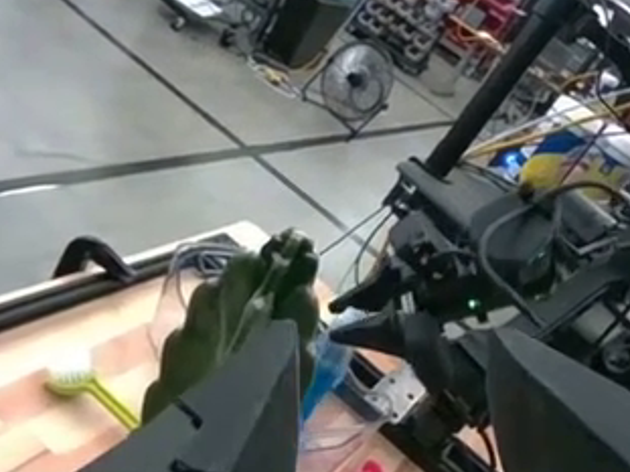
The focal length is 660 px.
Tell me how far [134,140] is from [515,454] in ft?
9.369

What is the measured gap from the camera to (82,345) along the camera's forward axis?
65.7 cm

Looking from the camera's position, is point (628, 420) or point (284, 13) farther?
point (284, 13)

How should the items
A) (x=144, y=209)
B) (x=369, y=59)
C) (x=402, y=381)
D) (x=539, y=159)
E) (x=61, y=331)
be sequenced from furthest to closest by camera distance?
(x=369, y=59) → (x=144, y=209) → (x=539, y=159) → (x=402, y=381) → (x=61, y=331)

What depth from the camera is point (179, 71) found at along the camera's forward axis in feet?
11.930

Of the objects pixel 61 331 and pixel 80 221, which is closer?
pixel 61 331

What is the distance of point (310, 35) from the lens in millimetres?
4350

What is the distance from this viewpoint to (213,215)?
2.629m

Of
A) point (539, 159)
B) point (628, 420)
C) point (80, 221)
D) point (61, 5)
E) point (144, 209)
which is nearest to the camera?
point (628, 420)

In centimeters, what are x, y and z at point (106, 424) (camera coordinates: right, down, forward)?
(-18.8, 17.0, 59.9)

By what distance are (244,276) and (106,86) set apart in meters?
3.072

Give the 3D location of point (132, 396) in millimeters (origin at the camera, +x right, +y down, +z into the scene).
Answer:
(-175, 154, 639)

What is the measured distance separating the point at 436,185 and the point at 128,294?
0.604 metres

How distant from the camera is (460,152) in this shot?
115.8 cm

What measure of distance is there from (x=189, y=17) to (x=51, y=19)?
38.36 inches

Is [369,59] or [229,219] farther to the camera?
[369,59]

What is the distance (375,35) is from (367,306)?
499.9 centimetres

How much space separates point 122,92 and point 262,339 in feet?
10.570

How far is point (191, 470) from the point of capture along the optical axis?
0.061 meters

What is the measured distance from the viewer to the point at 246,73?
13.578 ft

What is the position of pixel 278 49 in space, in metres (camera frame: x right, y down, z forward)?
(-0.238, -1.232, 4.360)

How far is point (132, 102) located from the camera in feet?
10.119

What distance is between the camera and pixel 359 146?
4.047 m
